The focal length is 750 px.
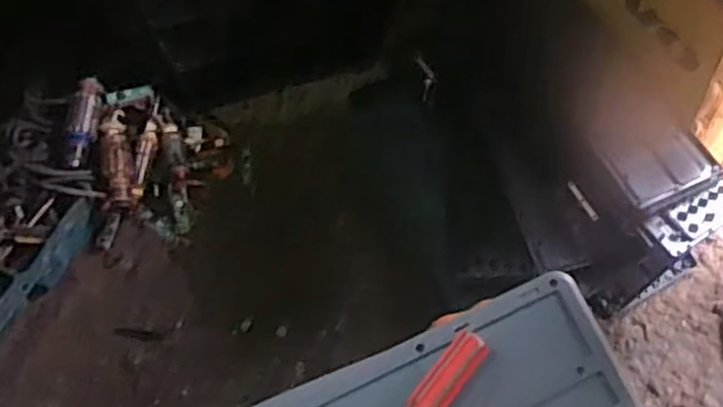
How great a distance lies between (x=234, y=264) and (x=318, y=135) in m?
0.229

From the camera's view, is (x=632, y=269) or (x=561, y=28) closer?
(x=632, y=269)

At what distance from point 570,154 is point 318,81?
43.1cm

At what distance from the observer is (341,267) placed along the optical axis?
1.044m

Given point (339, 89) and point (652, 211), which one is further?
point (339, 89)

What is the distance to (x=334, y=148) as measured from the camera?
1142mm

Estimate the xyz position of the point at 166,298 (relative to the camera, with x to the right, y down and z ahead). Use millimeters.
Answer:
(-246, 126, 1044)

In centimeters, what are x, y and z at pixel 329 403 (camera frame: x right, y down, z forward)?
(-1.9, 13.0, 49.5)

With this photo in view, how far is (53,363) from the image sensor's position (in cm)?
99.4

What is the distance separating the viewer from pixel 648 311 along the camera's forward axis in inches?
37.06

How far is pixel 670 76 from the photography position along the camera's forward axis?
838 millimetres

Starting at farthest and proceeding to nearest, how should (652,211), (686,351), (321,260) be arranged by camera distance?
(321,260)
(686,351)
(652,211)

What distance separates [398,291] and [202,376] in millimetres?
260

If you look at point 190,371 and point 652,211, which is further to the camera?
point 190,371

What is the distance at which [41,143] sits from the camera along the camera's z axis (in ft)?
3.573

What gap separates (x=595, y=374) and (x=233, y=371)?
588mm

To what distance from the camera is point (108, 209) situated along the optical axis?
1.070 meters

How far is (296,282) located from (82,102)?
0.367m

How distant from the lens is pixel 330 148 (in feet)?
3.751

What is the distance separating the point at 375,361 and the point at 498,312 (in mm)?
90

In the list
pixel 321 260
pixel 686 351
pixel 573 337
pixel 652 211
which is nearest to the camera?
pixel 573 337

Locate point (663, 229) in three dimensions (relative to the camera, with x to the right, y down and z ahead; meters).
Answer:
(0.342, 0.029, 0.799)

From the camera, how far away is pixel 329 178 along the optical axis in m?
1.124
